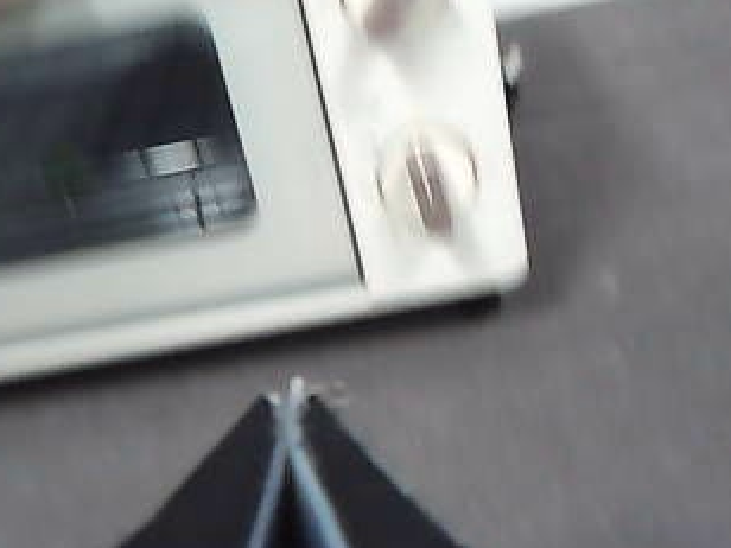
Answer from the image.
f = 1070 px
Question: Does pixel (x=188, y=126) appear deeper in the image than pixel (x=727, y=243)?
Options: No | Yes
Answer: No

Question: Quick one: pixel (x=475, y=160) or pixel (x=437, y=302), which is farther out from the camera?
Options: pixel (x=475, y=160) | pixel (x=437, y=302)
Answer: pixel (x=437, y=302)

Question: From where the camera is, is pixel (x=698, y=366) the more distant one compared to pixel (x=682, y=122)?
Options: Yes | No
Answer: No

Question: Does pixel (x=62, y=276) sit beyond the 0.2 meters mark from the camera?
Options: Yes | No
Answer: Yes

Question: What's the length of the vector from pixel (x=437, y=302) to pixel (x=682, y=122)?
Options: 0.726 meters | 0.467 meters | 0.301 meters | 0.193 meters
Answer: 0.193 meters

